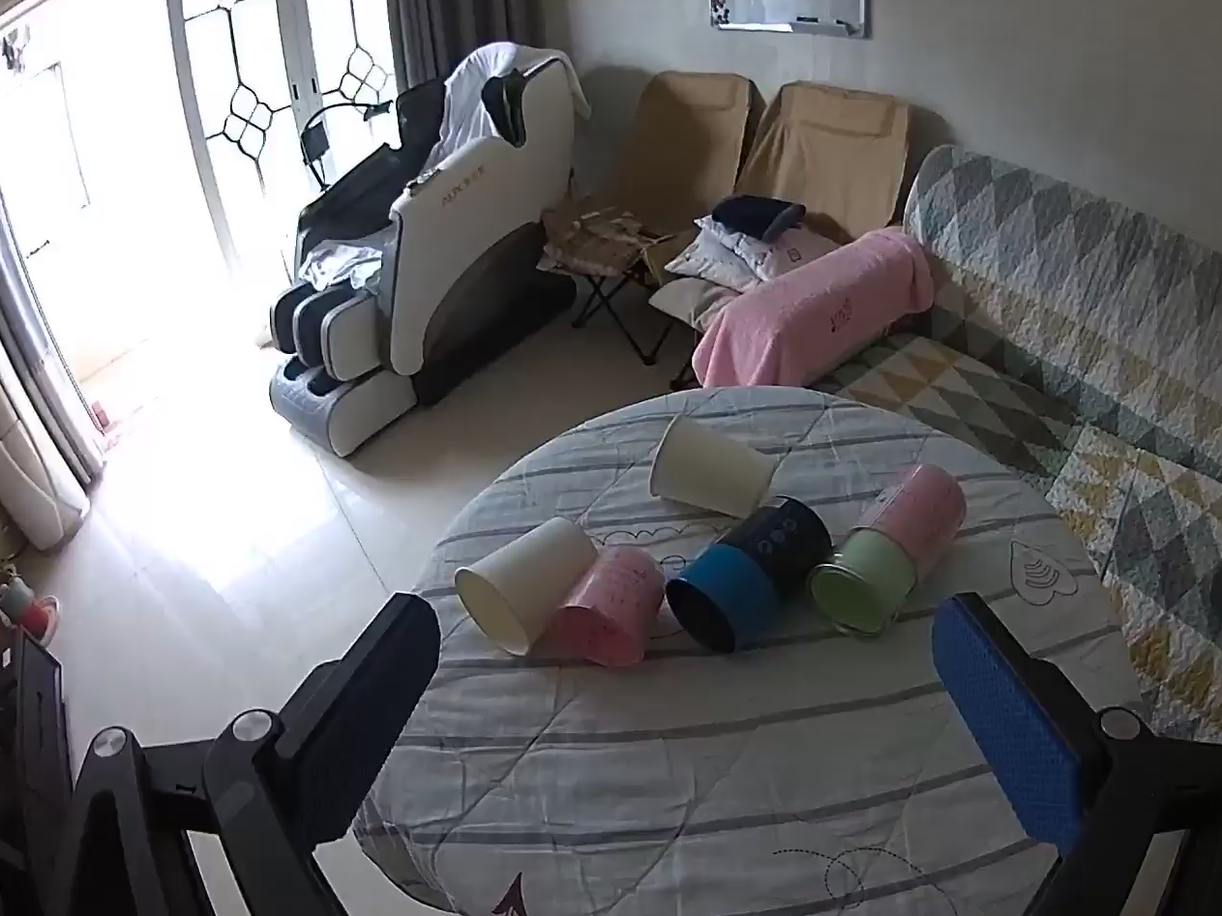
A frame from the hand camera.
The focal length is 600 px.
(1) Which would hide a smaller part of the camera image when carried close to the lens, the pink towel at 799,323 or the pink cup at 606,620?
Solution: the pink cup
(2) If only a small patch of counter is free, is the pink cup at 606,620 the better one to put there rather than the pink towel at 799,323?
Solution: yes
